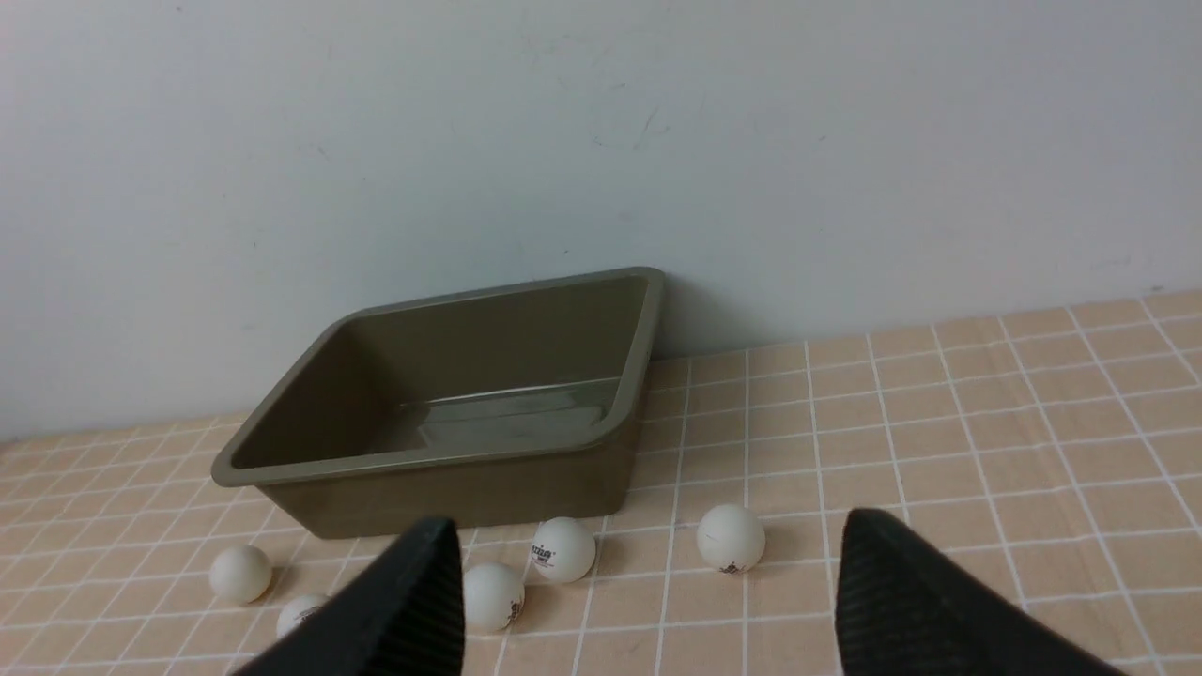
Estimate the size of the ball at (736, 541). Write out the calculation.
Physical size ≈ 3.9 cm
Edge pixels: (700, 523), (762, 554)
Size in pixels = √((762 - 700)² + (554 - 523)²) = 69 px
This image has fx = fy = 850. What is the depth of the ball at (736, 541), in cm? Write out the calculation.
Distance = focal length × physical size / size in pixels = 850 × 3.9 / 69 = 48.0 cm
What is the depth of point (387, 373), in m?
0.758
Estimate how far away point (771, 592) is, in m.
0.486
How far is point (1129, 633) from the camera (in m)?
0.410
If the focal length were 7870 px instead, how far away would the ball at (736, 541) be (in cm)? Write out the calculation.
Distance = focal length × physical size / size in pixels = 7870 × 3.9 / 69 = 444.8 cm
